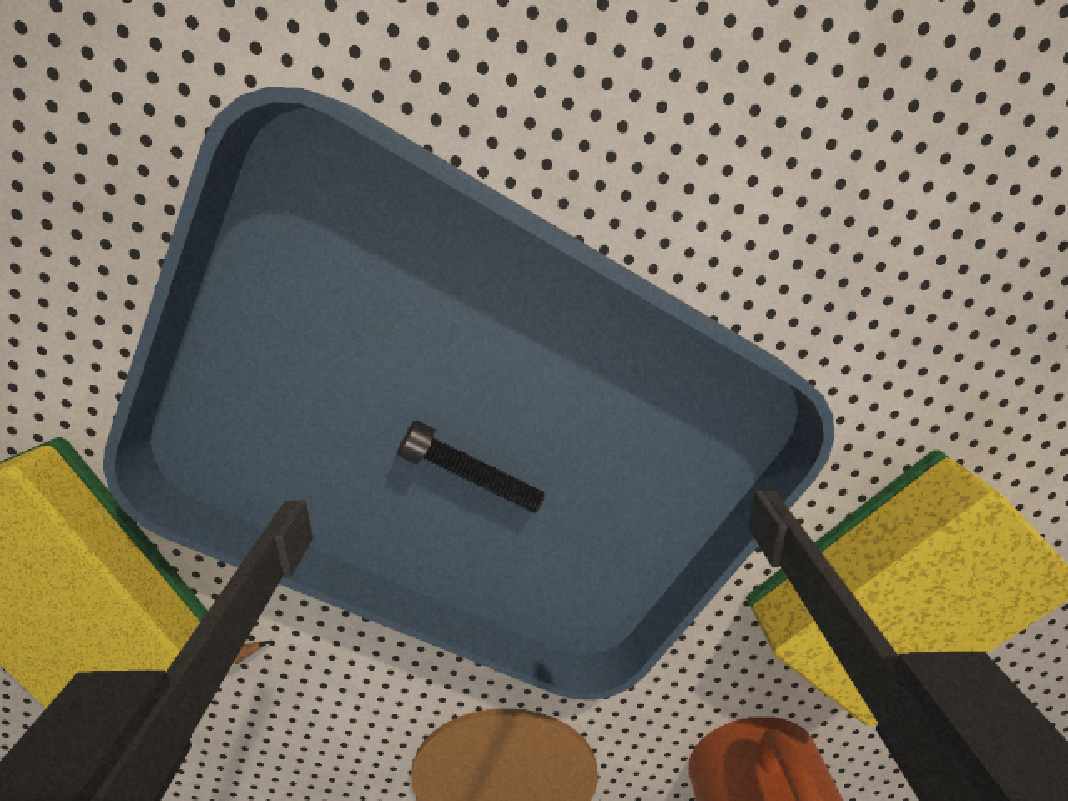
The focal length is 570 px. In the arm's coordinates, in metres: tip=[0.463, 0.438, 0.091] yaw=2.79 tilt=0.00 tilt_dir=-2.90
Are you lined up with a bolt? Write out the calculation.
Bolt: at (466, 466)
Where the gripper would land: (528, 379)
Gap right in the image ≈ -0.025 m
Gap up in the image ≈ -0.031 m
Image right, in the arm's axes = (cos(yaw), sin(yaw)) = (cos(2.79), sin(2.79)) = (-0.939, 0.344)
Image up, in the arm's axes = (-sin(yaw), cos(yaw)) = (-0.344, -0.939)
Move = gap right × image right + gap up × image up = -0.025 × (-0.939, 0.344) + (-0.031) × (-0.344, -0.939) = (0.034, 0.021) m
Goal = tip + move = (0.463, 0.438) + (0.034, 0.021) = (0.497, 0.459) m
Length of the move = √(0.034² + 0.021²) = 0.040 m
Lined up (within 0.02 m)? 0.040 ≥ 0.02, so no
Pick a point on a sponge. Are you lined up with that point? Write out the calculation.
Sponge: at (920, 576)
Where the gripper would land: (528, 379)
Gap right in the image ≈ 0.150 m
Gap up in the image ≈ -0.071 m
Image right, in the arm's axes = (cos(yaw), sin(yaw)) = (cos(2.79), sin(2.79)) = (-0.939, 0.344)
Image up, in the arm's axes = (-sin(yaw), cos(yaw)) = (-0.344, -0.939)
Move = gap right × image right + gap up × image up = 0.150 × (-0.939, 0.344) + (-0.071) × (-0.344, -0.939) = (-0.116, 0.118) m
Goal = tip + move = (0.463, 0.438) + (-0.116, 0.118) = (0.347, 0.556) m
Length of the move = √((-0.116)² + 0.118²) = 0.165 m
Lined up (within 0.02 m)? 0.165 ≥ 0.02, so no
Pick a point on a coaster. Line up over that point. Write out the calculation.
Coaster: at (504, 760)
Where the gripper would land: (528, 379)
Gap right in the image ≈ -0.015 m
Gap up in the image ≈ -0.214 m
Image right, in the arm's axes = (cos(yaw), sin(yaw)) = (cos(2.79), sin(2.79)) = (-0.939, 0.344)
Image up, in the arm's axes = (-sin(yaw), cos(yaw)) = (-0.344, -0.939)
Move = gap right × image right + gap up × image up = -0.015 × (-0.939, 0.344) + (-0.214) × (-0.344, -0.939) = (0.088, 0.196) m
Goal = tip + move = (0.463, 0.438) + (0.088, 0.196) = (0.551, 0.634) m
Length of the move = √(0.088² + 0.196²) = 0.215 m
Lined up before moving (within 0.02 m)? 0.215 ≥ 0.02, so no
